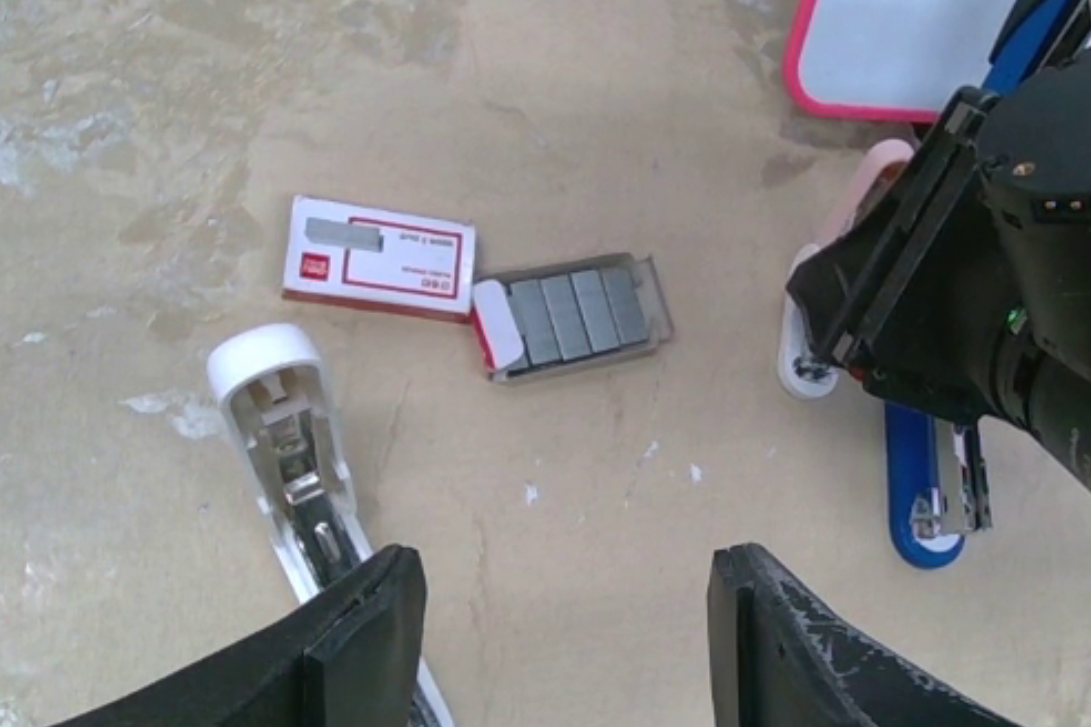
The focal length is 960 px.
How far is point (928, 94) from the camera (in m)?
0.43
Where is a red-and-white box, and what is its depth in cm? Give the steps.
Pixel: (375, 258)
Opposite edges: (289, 246), (471, 271)
Span in the image = √((471 − 289)² + (271 − 246)²) = 184 px
Real span ≈ 6.7 cm
Depth = focal length × real span / span in the image = 960 × 6.7 / 184 = 35.0 cm
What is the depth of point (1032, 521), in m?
0.46
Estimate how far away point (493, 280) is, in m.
0.37
